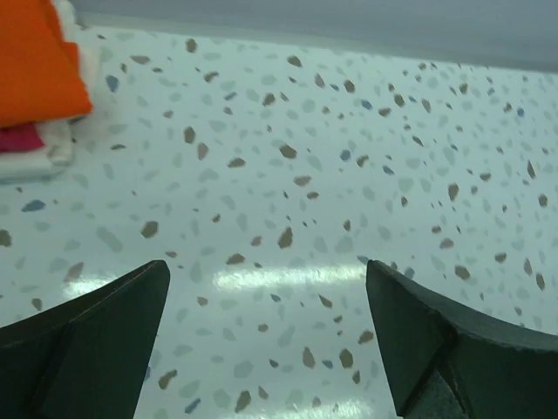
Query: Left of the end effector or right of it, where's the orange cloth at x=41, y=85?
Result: left
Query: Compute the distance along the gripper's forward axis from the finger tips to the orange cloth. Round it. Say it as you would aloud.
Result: twenty centimetres
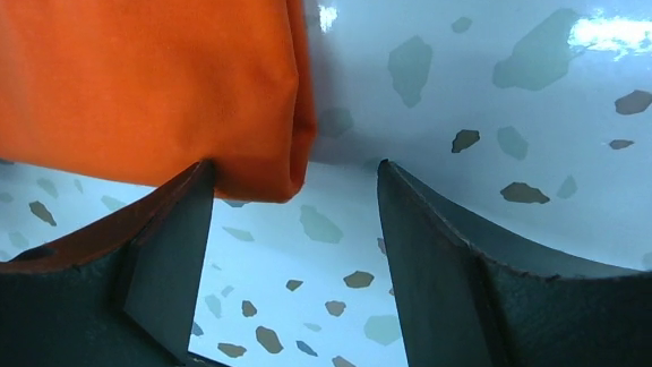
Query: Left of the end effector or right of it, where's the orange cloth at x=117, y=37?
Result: left
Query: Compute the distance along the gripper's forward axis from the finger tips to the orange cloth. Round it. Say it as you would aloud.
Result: three centimetres
